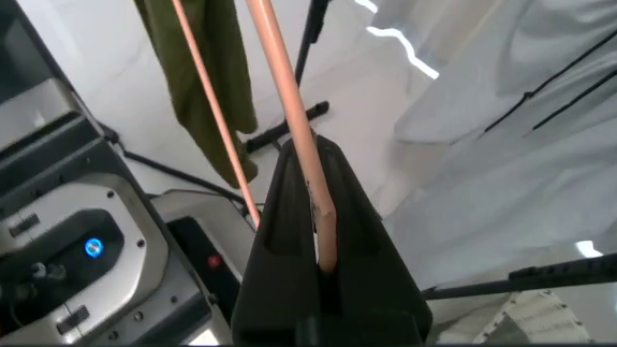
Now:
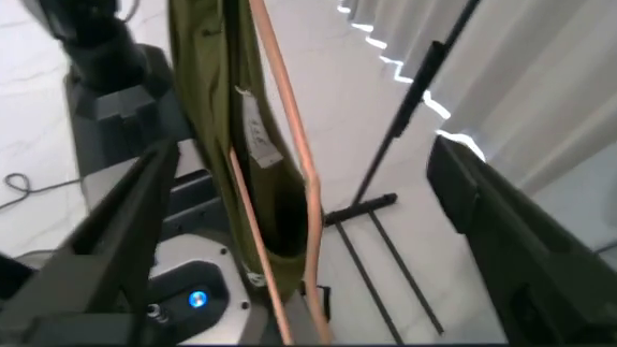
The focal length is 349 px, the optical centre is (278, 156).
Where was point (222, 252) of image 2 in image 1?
[109, 196]
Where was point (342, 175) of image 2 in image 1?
[273, 91]
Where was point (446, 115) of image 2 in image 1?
[375, 10]
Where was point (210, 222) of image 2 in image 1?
[95, 167]
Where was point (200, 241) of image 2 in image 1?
[84, 188]
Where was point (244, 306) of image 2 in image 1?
[140, 244]
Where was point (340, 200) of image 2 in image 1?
[274, 116]
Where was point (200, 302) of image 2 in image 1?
[96, 249]
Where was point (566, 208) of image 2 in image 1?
[468, 88]
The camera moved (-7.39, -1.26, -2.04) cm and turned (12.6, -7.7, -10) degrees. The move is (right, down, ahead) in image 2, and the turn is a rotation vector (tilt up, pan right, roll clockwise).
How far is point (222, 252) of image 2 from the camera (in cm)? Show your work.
Match in image 1: (109, 196)
Lens distortion: small
Corrected for the turn = (109, 196) rotated by (-12.6, 7.7, 10) degrees = (147, 246)
Disparity in x = 147 − 222 = -75 px
Pixels from centre = 147 − 278 = -131 px
Depth = (focal length × move right − pixels from centre × move ahead) ÷ disparity = (349 × (-7.39) − (-131) × (-2.04)) ÷ (-75) = (-2579.11 − 267.24) ÷ (-75) = -2846.35 ÷ (-75) = 38.0 cm
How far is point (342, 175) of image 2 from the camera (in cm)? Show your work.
Match in image 1: (273, 91)
Lens distortion: small
Corrected for the turn = (273, 91) rotated by (-12.6, 7.7, 10) degrees = (324, 172)
Disparity in x = 324 − 342 = -18 px
Pixels from centre = 324 − 278 = 46 px
Depth = (focal length × move right − pixels from centre × move ahead) ÷ disparity = (349 × (-7.39) − 46 × (-2.04)) ÷ (-18) = (-2579.11 − (-93.84)) ÷ (-18) = -2485.27 ÷ (-18) = 138.1 cm
